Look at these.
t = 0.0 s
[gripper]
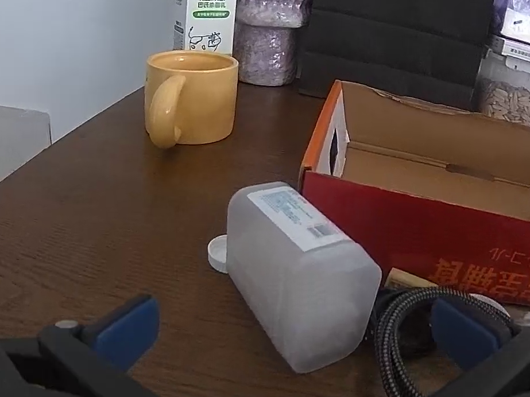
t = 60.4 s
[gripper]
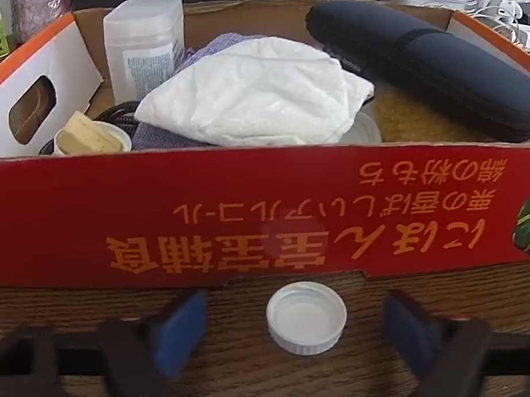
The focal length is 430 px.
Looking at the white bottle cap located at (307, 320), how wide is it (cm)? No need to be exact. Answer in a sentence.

The white bottle cap located at (307, 320) has a width of 3 centimetres.

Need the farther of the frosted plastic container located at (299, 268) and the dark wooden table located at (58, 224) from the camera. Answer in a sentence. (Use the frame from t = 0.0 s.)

As for the frosted plastic container located at (299, 268) and the dark wooden table located at (58, 224), the farther away is the dark wooden table.

